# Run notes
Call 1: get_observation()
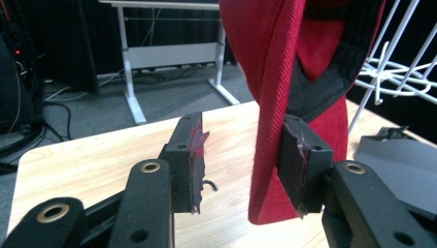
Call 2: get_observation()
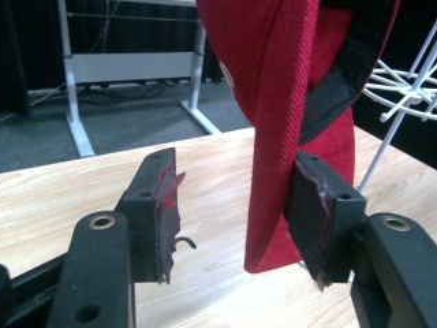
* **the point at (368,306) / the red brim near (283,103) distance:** 0.2 ft.
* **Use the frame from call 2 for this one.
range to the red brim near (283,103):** 0.3 ft.
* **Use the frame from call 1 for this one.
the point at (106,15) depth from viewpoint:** 5.6 ft.
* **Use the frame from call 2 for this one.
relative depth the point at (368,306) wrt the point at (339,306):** -0.8 ft.
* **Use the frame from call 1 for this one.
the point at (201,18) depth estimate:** 6.2 ft.
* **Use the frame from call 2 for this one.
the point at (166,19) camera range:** 6.0 ft.
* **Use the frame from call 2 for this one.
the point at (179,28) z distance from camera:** 6.2 ft.
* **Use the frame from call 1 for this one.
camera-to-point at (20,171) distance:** 1.1 ft.
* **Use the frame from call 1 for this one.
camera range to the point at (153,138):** 1.5 ft.
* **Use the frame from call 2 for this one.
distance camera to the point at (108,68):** 5.2 ft.
